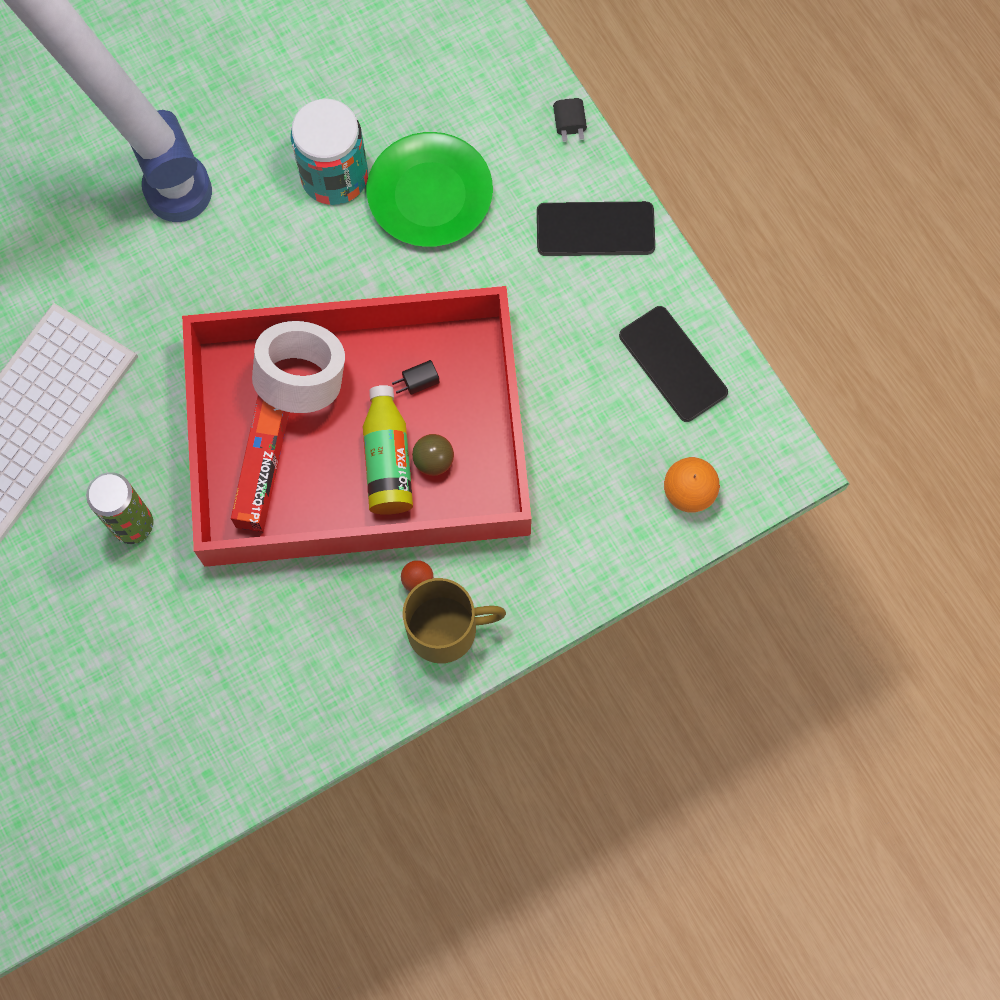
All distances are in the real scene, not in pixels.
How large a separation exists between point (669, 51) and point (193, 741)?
5.310ft

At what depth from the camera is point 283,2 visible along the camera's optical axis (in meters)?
2.315

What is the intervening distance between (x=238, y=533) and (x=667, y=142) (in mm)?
1266

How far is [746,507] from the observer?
6.931 feet

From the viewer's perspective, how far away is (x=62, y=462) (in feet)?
6.996

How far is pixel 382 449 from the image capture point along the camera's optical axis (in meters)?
2.076

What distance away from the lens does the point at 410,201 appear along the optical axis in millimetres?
2226

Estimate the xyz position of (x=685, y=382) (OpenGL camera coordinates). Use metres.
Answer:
(0.232, 0.147, -2.150)

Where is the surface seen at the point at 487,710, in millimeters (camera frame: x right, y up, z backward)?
(-20, -332, -2710)

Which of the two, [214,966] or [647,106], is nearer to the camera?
[214,966]

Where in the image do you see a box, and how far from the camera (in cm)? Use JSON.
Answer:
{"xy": [259, 467], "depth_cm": 208.0}

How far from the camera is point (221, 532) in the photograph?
2.103 metres

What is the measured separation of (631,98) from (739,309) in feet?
1.429

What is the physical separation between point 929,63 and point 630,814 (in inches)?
56.08

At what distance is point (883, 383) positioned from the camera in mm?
2862

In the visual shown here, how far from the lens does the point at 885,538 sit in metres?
2.787

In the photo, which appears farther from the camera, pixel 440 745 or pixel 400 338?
pixel 440 745

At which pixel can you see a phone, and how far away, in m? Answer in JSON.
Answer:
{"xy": [673, 363], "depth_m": 2.157}

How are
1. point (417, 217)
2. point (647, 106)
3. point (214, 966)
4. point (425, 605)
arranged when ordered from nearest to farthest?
point (425, 605), point (417, 217), point (214, 966), point (647, 106)
